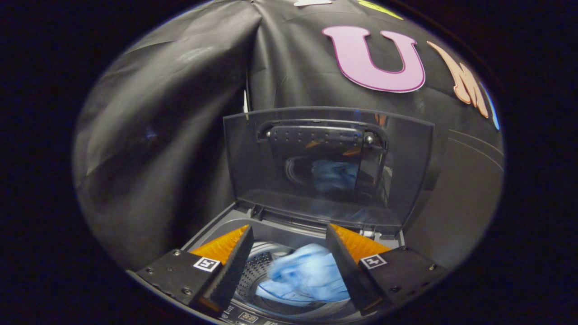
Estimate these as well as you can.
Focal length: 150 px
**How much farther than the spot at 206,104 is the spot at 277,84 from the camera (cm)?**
7.1 centimeters.

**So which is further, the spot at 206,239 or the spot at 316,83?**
The spot at 316,83.

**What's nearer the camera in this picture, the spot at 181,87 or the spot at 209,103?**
The spot at 181,87.

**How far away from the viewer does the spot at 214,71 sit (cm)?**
30.7 centimeters.

